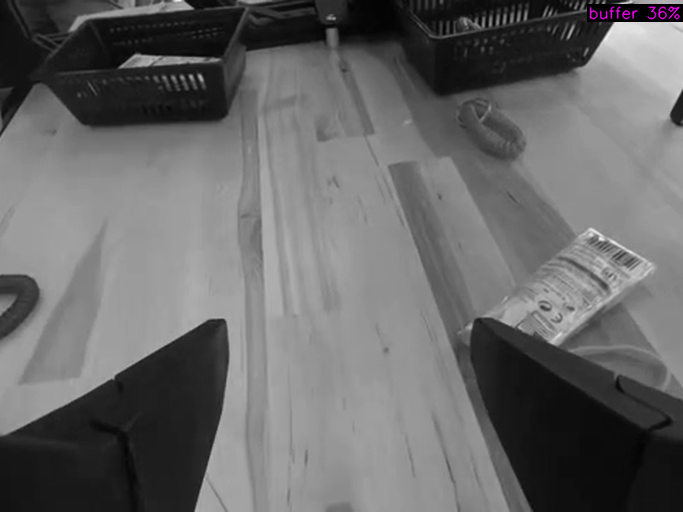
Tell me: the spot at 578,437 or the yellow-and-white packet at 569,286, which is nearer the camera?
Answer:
spot at 578,437
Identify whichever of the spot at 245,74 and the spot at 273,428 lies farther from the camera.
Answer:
spot at 245,74
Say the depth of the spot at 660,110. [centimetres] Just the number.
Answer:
34.3
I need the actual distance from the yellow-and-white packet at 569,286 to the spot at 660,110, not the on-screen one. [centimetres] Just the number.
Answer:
21.5
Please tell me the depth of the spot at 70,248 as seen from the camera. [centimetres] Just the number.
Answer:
28.4
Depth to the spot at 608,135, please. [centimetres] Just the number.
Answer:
32.6
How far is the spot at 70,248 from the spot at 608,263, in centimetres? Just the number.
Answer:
30.5
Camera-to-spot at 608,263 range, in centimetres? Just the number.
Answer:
22.6
